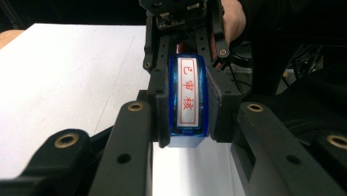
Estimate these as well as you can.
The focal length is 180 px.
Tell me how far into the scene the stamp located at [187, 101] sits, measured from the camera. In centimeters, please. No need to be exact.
Roughly 9 cm from the viewpoint.
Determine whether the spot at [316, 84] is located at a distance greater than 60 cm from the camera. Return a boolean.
false
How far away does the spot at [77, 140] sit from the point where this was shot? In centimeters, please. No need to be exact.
6 cm, roughly.
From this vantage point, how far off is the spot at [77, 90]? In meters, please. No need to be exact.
The camera is 0.31 m from the spot at [77, 90].
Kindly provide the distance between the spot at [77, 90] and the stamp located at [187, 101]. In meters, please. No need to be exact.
Around 0.29 m, point to point.
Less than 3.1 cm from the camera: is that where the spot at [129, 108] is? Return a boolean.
false
